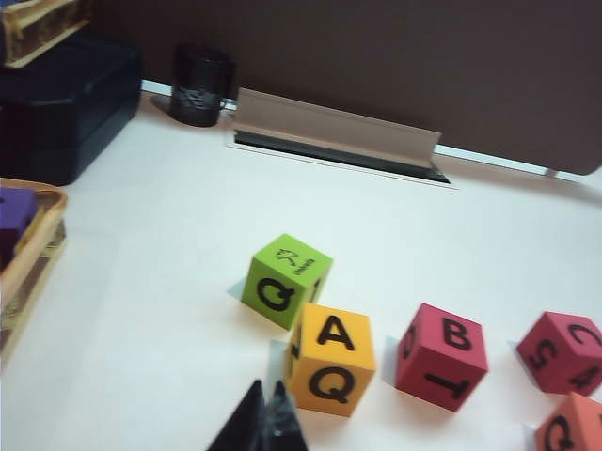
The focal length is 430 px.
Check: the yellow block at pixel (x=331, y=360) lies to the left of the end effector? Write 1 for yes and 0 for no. 0
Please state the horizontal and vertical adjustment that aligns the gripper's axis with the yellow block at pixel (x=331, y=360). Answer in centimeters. Right by 2.2cm, then down by 12.7cm.
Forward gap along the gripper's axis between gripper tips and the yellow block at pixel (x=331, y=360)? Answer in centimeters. Approx. 13.2cm.
